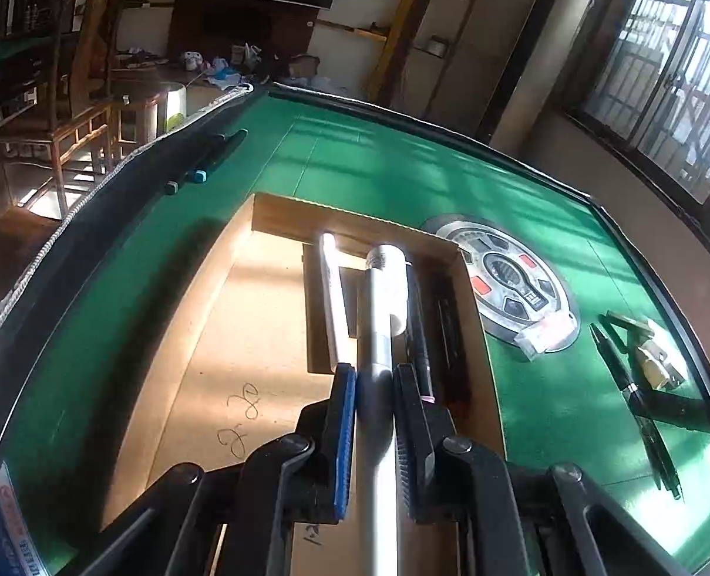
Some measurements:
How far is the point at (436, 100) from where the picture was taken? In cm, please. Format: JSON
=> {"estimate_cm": 213.4}
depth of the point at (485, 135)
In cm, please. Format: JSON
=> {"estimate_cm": 202.4}
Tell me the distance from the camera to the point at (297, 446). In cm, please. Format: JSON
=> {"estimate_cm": 7.6}
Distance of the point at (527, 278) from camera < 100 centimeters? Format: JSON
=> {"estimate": true}
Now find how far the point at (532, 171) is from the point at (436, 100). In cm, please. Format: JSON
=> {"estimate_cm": 169.3}
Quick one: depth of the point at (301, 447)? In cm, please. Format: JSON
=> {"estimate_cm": 7.6}
